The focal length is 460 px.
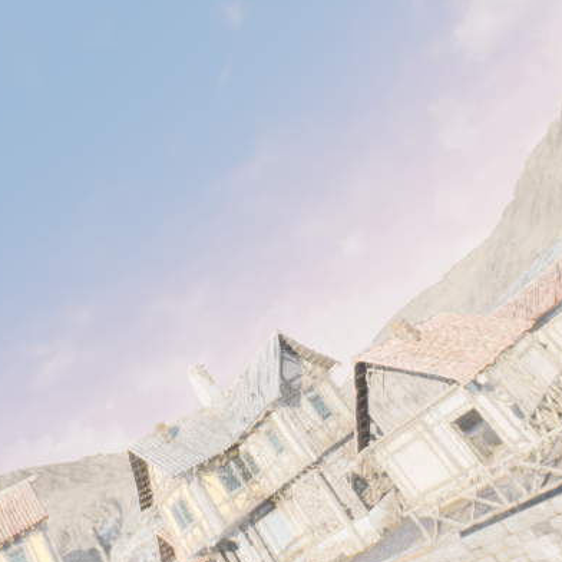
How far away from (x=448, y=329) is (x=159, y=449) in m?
15.0

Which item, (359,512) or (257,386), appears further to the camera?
(257,386)

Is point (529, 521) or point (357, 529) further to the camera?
point (357, 529)

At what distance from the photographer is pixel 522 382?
16.2 meters

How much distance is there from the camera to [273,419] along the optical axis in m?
21.4

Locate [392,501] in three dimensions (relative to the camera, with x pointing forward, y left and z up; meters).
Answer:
(20.49, -4.96, -9.85)

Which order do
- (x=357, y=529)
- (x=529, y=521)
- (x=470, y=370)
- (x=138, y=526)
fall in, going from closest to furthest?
(x=529, y=521) < (x=470, y=370) < (x=357, y=529) < (x=138, y=526)

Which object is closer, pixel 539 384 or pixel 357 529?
pixel 539 384

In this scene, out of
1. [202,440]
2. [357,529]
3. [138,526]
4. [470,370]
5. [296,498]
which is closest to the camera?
[470,370]

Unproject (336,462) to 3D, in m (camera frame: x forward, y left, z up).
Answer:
(20.69, -2.48, -8.20)

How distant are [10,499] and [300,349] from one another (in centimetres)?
1853

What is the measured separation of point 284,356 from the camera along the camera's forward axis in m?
23.5

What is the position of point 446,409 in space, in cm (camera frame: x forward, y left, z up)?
(1605, -578, -450)

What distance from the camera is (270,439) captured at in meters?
21.8

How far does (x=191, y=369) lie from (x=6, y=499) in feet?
40.9

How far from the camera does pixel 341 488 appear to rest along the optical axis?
20.1 meters

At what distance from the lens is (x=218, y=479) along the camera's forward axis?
22.1 m

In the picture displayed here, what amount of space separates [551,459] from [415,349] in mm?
5730

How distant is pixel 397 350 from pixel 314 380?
6.92 metres

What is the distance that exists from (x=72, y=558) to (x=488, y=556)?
59.8 meters

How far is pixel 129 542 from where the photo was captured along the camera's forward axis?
57676mm

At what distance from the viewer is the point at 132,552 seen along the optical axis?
57.2 metres

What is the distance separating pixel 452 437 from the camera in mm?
16080
